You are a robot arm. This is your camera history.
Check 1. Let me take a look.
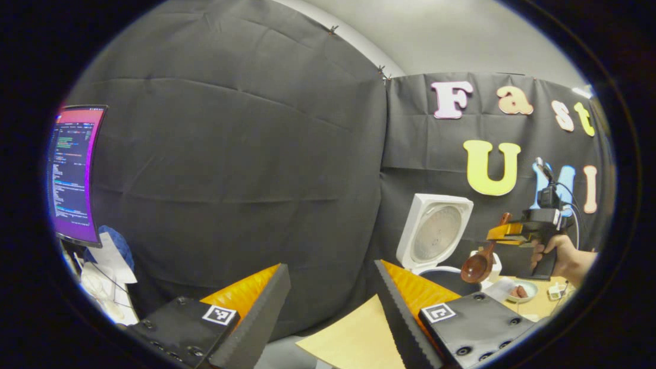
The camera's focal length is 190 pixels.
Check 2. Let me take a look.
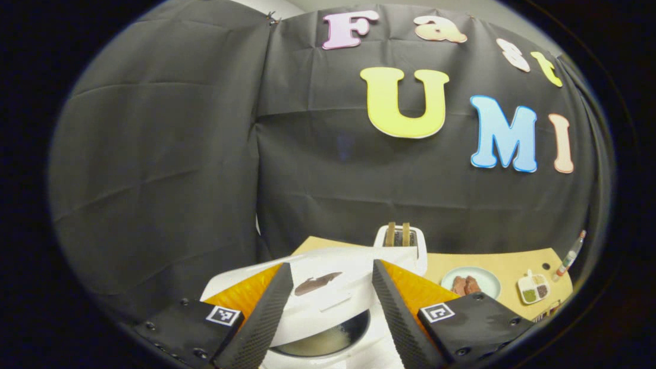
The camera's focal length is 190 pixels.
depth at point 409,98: 59.6 cm
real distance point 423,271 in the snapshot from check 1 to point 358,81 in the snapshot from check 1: 121.1 cm
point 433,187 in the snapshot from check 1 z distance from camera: 97.8 cm
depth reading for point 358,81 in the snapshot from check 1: 104.7 cm
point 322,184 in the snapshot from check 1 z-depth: 87.3 cm
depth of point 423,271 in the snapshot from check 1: 50.1 cm
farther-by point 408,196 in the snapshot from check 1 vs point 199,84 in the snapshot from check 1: 67.3 cm
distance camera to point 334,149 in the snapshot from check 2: 74.4 cm
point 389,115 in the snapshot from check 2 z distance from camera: 62.8 cm
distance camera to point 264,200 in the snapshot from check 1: 65.4 cm
